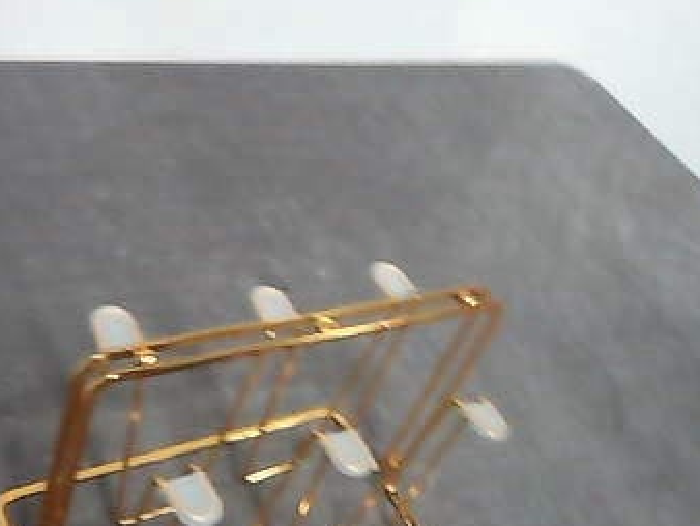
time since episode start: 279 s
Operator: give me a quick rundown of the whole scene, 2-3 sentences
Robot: A shiny gold wire rack with whitish rounded tips stands on a dark grey tabletop, partly cut off at the bottom of the frame. The rest of the tabletop in view is empty, and the background beyond its edge is plain white. The image is a bit blurry.
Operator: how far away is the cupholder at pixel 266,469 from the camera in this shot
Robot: Close to 585 mm.
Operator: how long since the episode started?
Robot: It's been 279 s since the episode started.
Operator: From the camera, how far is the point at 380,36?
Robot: It's 1023 mm away.
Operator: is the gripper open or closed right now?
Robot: Can't tell, no gripper fingers are visible in the photo.
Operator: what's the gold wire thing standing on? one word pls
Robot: Table
